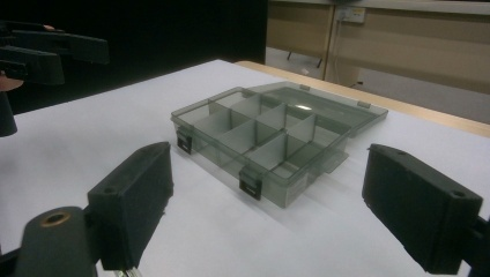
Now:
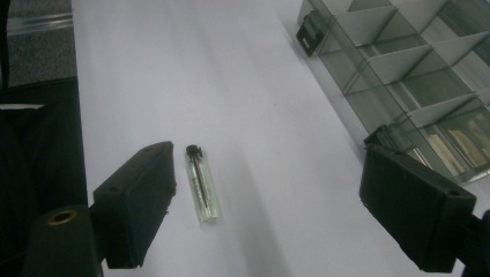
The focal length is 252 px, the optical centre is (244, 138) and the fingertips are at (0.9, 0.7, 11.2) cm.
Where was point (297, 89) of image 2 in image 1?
[187, 176]
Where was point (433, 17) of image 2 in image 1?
[261, 107]
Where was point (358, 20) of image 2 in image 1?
[210, 122]
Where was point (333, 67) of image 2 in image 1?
[209, 155]
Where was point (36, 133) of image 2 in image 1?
out of view
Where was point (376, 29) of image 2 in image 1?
[226, 124]
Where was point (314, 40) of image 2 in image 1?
[187, 142]
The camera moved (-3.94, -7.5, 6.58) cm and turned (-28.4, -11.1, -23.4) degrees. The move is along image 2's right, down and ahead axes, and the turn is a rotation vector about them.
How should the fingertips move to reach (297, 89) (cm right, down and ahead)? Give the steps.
Same point in image 1: (187, 176)
Lens distortion: small
Without the rotation = (187, 176) rotated by (28.4, 11.1, 23.4) degrees = (250, 34)
Shift in y = 34 - 89 = -55 px
Pixels from centre = 34 - 138 = -104 px
Depth = (focal length * move down - pixels from centre * move ahead) / shift = (252 * (-7.5) - (-104) * 6.58) / (-55) = (-1890 - (-684.32)) / (-55) = -1205.68 / (-55) = 21.9 cm
Right of the camera = (x - centre x) * depth / focal length = (297 - 244) * 21.9 / 252 = 4.6 cm
Down from the camera = (y - centre y) * depth / focal length = (89 - 138) * 21.9 / 252 = -4.3 cm
Offset = (right, down, depth) - fingertips = (4.6, -4.3, 21.9) - (0.9, 0.7, 11.2) = (3.7, -5.0, 10.7) cm
Between the fingers? no
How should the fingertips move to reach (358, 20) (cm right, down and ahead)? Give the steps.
Same point in image 1: (210, 122)
Lens distortion: small
Without the rotation = (210, 122) rotated by (28.4, 11.1, 23.4) degrees = (297, -20)
Shift in x = 297 - 358 = -61 px
Pixels from centre = 297 - 244 = 53 px
Depth = (focal length * move right - pixels from centre * move ahead) / shift = (252 * (-3.94) - 53 * 6.58) / (-61) = (-992.88 - 348.74) / (-61) = -1341.62 / (-61) = 22.0 cm
Right of the camera ≈ 10.1 cm
Down from the camera ≈ -10.4 cm
Offset = (right, down, depth) - fingertips = (10.1, -10.4, 22.0) - (0.9, 0.7, 11.2) = (9.2, -11.1, 10.8) cm
Between the fingers? no
